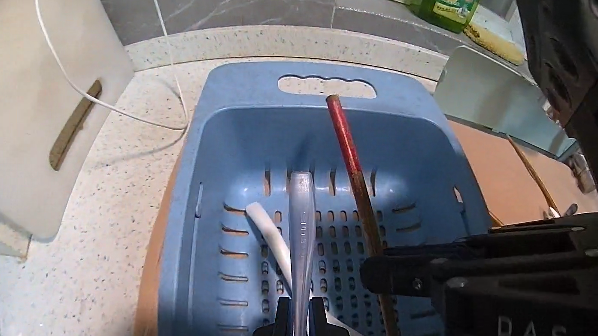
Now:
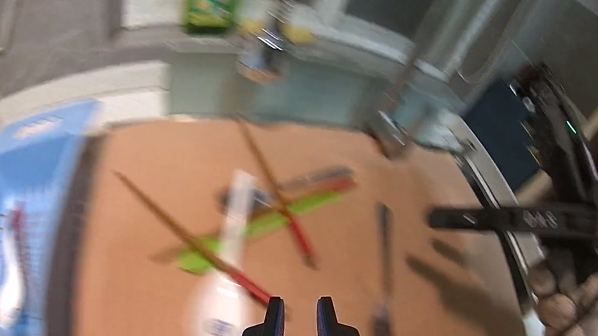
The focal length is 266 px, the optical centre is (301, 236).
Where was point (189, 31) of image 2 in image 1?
[422, 17]
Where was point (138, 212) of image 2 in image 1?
hidden
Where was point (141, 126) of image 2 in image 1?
hidden
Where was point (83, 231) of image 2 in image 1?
hidden
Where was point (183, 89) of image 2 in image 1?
[456, 89]
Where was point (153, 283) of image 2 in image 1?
hidden
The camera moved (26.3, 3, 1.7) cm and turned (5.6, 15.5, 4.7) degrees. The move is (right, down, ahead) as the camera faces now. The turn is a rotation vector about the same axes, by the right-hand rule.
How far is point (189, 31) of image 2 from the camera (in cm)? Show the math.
Same point in image 1: (422, 17)
Lens distortion: too large to triangulate
Depth ≈ 31.0 cm
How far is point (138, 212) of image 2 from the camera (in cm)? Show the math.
Same point in image 1: hidden, so can't triangulate
Depth ≈ 21.3 cm
